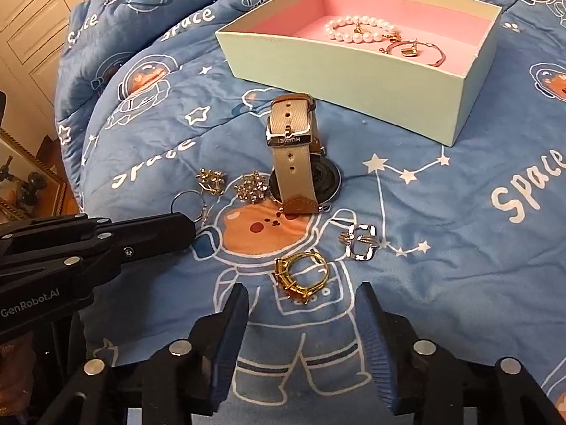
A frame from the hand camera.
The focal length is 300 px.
Question: Hey, quick question: would the small charm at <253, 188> be too wide for the gripper if the fingers open to 3.7cm? Format: JSON
Answer: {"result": false}

Question: In the image, to move the small charm to the pink-lined box at <277, 44>, is the direction down or up? Format: JSON
Answer: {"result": "up"}

Question: Which direction on screen, down or up, brings the watch to the pink-lined box at <277, 44>? Format: JSON
Answer: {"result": "up"}

